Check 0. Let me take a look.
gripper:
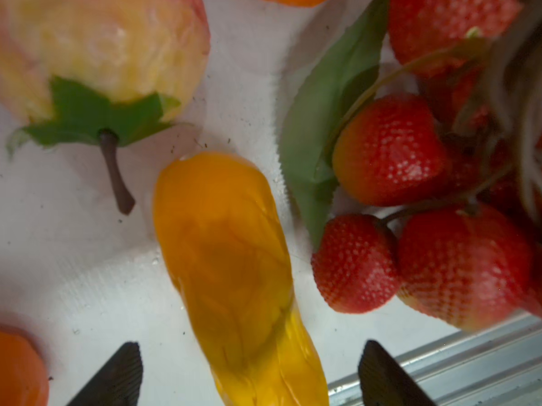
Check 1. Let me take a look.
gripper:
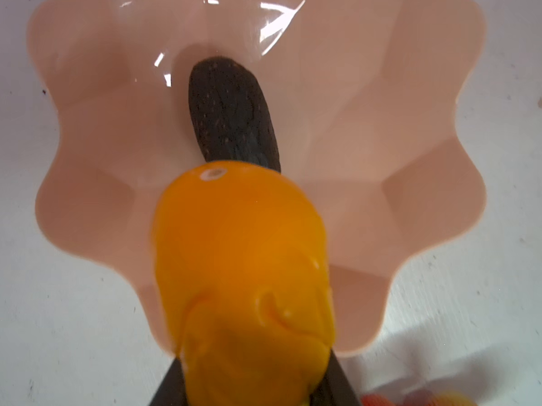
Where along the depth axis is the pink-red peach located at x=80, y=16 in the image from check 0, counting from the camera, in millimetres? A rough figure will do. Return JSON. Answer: {"estimate_mm": 54}
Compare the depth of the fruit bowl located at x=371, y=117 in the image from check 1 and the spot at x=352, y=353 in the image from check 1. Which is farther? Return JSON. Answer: {"estimate": "fruit bowl located at x=371, y=117 in the image from check 1"}
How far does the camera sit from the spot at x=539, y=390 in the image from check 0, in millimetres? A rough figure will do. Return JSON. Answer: {"estimate_mm": 227}
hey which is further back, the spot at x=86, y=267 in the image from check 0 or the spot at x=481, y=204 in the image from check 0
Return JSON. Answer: {"estimate": "spot at x=86, y=267 in the image from check 0"}
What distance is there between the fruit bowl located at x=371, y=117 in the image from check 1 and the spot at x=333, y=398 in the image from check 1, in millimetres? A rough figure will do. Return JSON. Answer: {"estimate_mm": 179}
